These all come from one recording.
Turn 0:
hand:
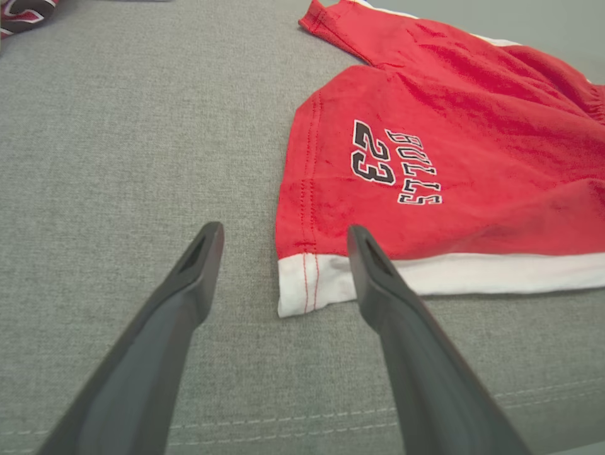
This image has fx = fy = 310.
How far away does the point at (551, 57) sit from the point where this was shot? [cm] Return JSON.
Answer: {"estimate_cm": 28.7}
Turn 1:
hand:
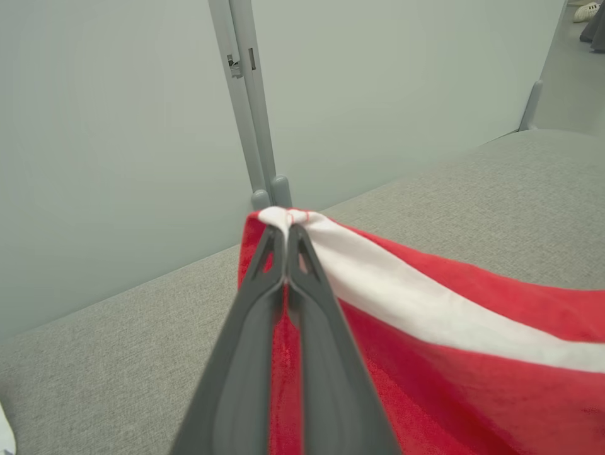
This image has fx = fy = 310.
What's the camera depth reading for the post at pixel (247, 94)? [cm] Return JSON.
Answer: {"estimate_cm": 51.7}
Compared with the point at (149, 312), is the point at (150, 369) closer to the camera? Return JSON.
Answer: {"estimate": true}
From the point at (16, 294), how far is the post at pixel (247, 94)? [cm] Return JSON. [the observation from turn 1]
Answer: {"estimate_cm": 51.6}
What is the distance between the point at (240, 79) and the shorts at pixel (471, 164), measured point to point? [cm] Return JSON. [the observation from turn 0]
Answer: {"estimate_cm": 16.1}
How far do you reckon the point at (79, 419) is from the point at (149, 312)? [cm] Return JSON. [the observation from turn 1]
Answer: {"estimate_cm": 9.4}
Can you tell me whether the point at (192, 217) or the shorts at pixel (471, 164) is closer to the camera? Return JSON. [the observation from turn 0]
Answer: {"estimate": "point at (192, 217)"}
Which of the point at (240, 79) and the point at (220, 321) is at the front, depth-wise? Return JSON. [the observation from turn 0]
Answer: {"estimate": "point at (220, 321)"}
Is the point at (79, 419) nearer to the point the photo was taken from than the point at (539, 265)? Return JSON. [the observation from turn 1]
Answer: {"estimate": true}
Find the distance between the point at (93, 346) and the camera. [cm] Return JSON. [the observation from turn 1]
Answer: {"estimate_cm": 24.6}
